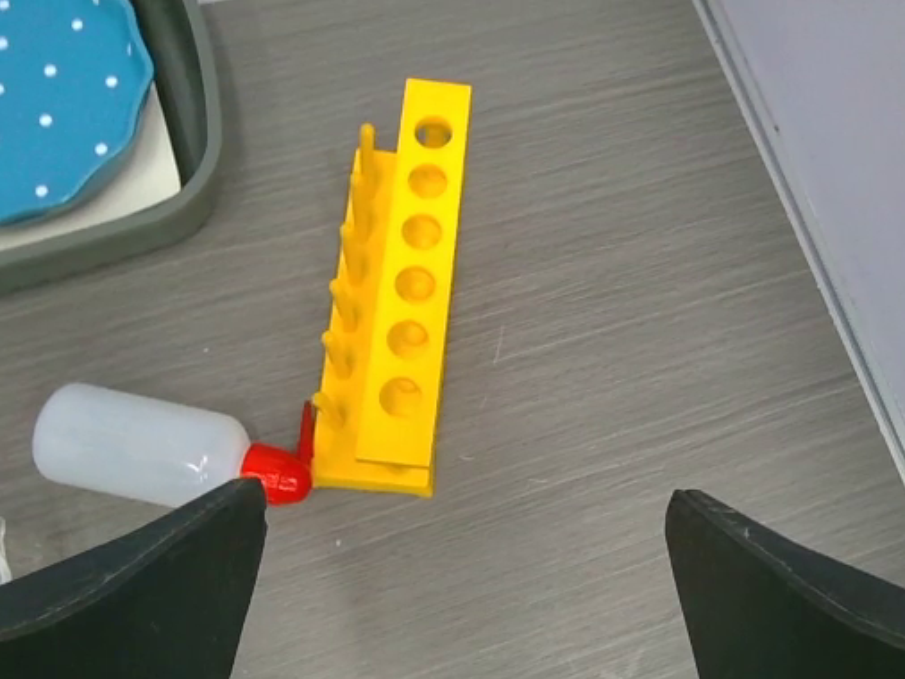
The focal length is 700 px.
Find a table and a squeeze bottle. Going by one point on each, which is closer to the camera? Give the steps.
Table: pixel (616, 351), depth ≈ 47.6 cm
Squeeze bottle: pixel (142, 445), depth ≈ 38.4 cm
Comparison: 38.4 < 47.6
Closer: squeeze bottle
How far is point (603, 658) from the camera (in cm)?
42.9
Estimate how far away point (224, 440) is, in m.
0.394
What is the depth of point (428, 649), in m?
0.422
